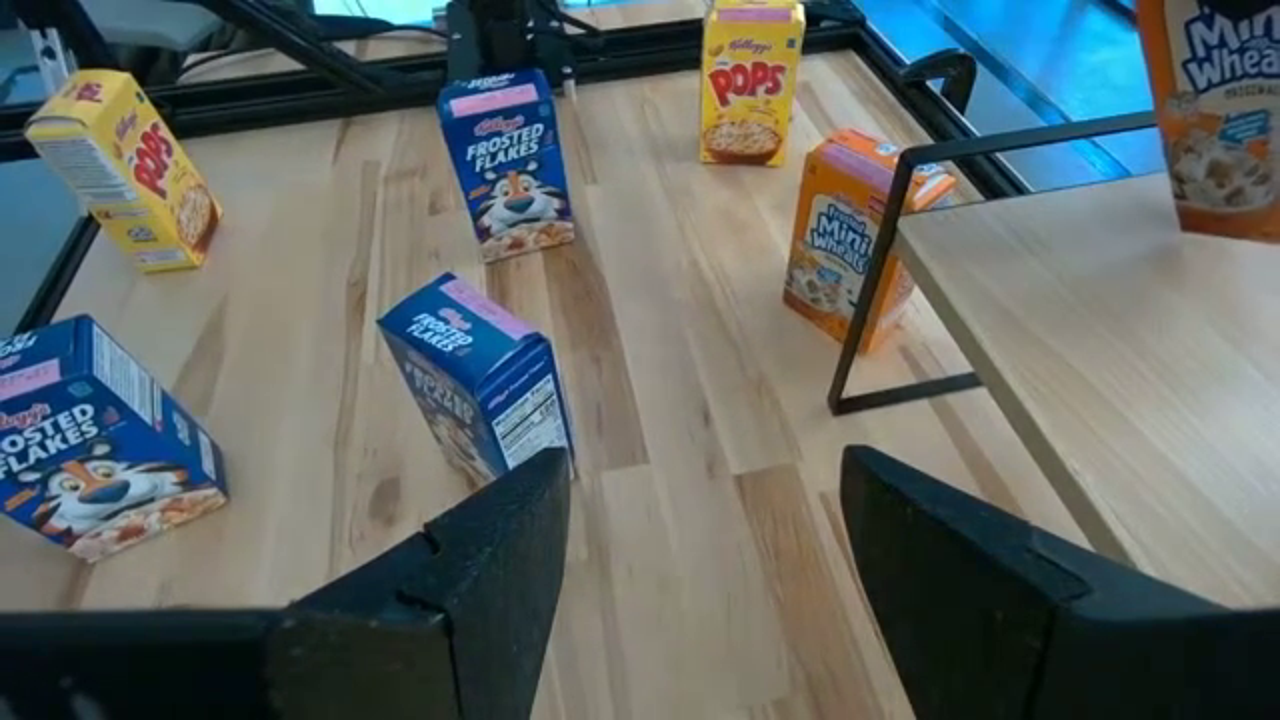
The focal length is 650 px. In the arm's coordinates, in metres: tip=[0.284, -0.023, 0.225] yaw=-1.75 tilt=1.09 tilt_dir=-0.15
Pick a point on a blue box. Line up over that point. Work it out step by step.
Blue box: pixel (473, 357)
Where the gripper would land: below the picture
Error right in the picture ≈ -0.092 m
Error up in the picture ≈ 0.126 m
Picture right, in the arm's axes = (cos(yaw), sin(yaw)) = (cos(-1.75), sin(-1.75)) = (-0.178, -0.984)
Picture up, in the arm's axes = (-sin(yaw), cos(yaw)) = (0.984, -0.178)
Move = error right × picture right + error up × picture up = -0.092 × (-0.178, -0.984) + 0.126 × (0.984, -0.178) = (0.140, 0.068) m
Goal = tip + move = (0.284, -0.023) + (0.140, 0.068) = (0.424, 0.045) m
Distance to move = √(0.140² + 0.068²) = 0.156 m
Lined up already (within 0.02 m)? 0.156 ≥ 0.02, so no
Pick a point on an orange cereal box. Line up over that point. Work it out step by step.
Orange cereal box: pixel (851, 163)
Where the gripper would land: below the picture
Error right in the picture ≈ 0.094 m
Error up in the picture ≈ 0.262 m
Picture right, in the arm's axes = (cos(yaw), sin(yaw)) = (cos(-1.75), sin(-1.75)) = (-0.178, -0.984)
Picture up, in the arm's axes = (-sin(yaw), cos(yaw)) = (0.984, -0.178)
Move = error right × picture right + error up × picture up = 0.094 × (-0.178, -0.984) + 0.262 × (0.984, -0.178) = (0.241, -0.139) m
Goal = tip + move = (0.284, -0.023) + (0.241, -0.139) = (0.525, -0.162) m
Distance to move = √(0.241² + (-0.139)²) = 0.278 m
Lined up already (within 0.02 m)? 0.278 ≥ 0.02, so no
